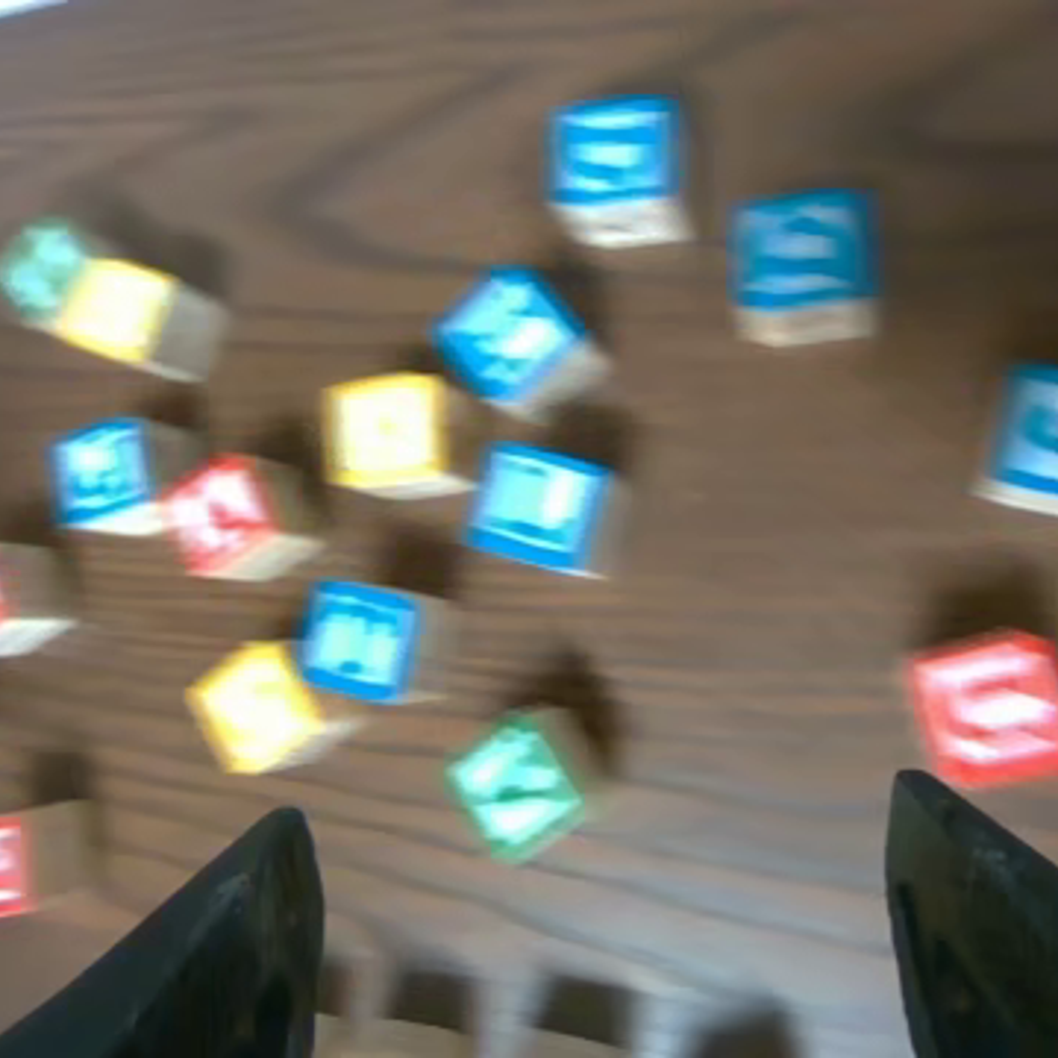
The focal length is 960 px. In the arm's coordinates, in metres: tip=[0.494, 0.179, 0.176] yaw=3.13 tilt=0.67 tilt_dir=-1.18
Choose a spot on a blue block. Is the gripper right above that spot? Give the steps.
Blue block: pixel (542, 504)
Where the gripper would land: (769, 765)
Error right in the picture ≈ -0.055 m
Error up in the picture ≈ 0.069 m
Picture right, in the arm's axes = (cos(yaw), sin(yaw)) = (cos(3.13), sin(3.13)) = (-1.000, 0.012)
Picture up, in the arm's axes = (-sin(yaw), cos(yaw)) = (-0.012, -1.000)
Move = error right × picture right + error up × picture up = -0.055 × (-1.000, 0.012) + 0.069 × (-0.012, -1.000) = (0.054, -0.070) m
New position = tip + move = (0.494, 0.179) + (0.054, -0.070) = (0.548, 0.109) m
Distance to move = √(0.054² + (-0.070)²) = 0.088 m
Lined up (within 0.02 m)? 0.088 ≥ 0.02, so no
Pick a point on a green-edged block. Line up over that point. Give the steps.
Green-edged block: pixel (521, 783)
Where the gripper would land: (769, 765)
Error right in the picture ≈ -0.061 m
Error up in the picture ≈ -0.005 m
Picture right, in the arm's axes = (cos(yaw), sin(yaw)) = (cos(3.13), sin(3.13)) = (-1.000, 0.012)
Picture up, in the arm's axes = (-sin(yaw), cos(yaw)) = (-0.012, -1.000)
Move = error right × picture right + error up × picture up = -0.061 × (-1.000, 0.012) + (-0.005) × (-0.012, -1.000) = (0.061, 0.004) m
New position = tip + move = (0.494, 0.179) + (0.061, 0.004) = (0.555, 0.183) m
Distance to move = √(0.061² + 0.004²) = 0.061 m
Lined up before the move (within 0.02 m)? 0.061 ≥ 0.02, so no
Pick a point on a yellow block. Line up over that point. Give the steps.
Yellow block: pixel (119, 304)
Where the gripper would land: (769, 765)
Error right in the picture ≈ -0.201 m
Error up in the picture ≈ 0.143 m
Picture right, in the arm's axes = (cos(yaw), sin(yaw)) = (cos(3.13), sin(3.13)) = (-1.000, 0.012)
Picture up, in the arm's axes = (-sin(yaw), cos(yaw)) = (-0.012, -1.000)
Move = error right × picture right + error up × picture up = -0.201 × (-1.000, 0.012) + 0.143 × (-0.012, -1.000) = (0.199, -0.145) m
New position = tip + move = (0.494, 0.179) + (0.199, -0.145) = (0.693, 0.034) m
Distance to move = √(0.199² + (-0.145)²) = 0.246 m
Lined up before the move (within 0.02 m)? 0.246 ≥ 0.02, so no
